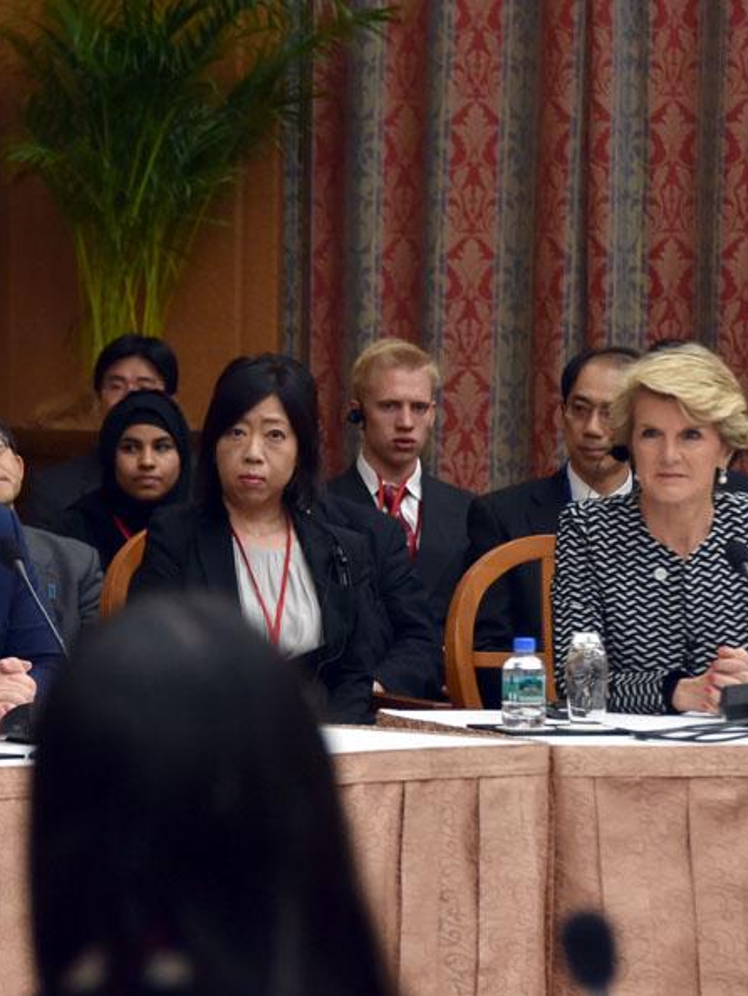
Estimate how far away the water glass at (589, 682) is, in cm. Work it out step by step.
Edges: (586, 630), (586, 722)
True size ≈ 15.2 cm
Apparent size = 722 − 630 = 92 px
Focal length ≈ 4440 px
Depth = focal length × true size ÷ apparent size = 4440 × 15.2 ÷ 92 = 733.6 cm
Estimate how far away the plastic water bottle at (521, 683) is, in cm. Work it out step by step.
Edges: (524, 637), (524, 730)
True size ≈ 14.6 cm
Apparent size = 730 − 637 = 93 px
Depth = focal length × true size ÷ apparent size = 4440 × 14.6 ÷ 93 = 697.0 cm
